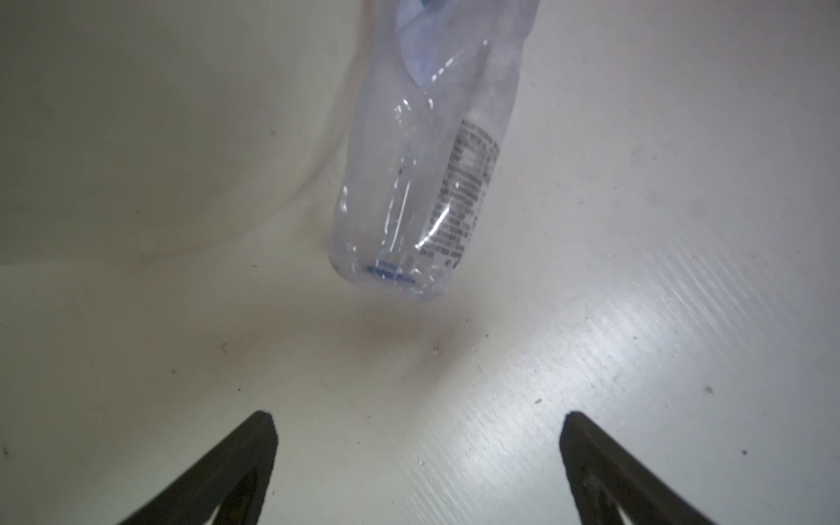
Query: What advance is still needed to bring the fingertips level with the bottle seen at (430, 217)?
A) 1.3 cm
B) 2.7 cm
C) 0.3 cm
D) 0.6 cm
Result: B
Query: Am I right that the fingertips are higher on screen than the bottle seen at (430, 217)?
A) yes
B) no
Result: B
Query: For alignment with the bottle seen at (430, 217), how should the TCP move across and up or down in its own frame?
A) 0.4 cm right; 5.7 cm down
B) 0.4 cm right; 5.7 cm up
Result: B
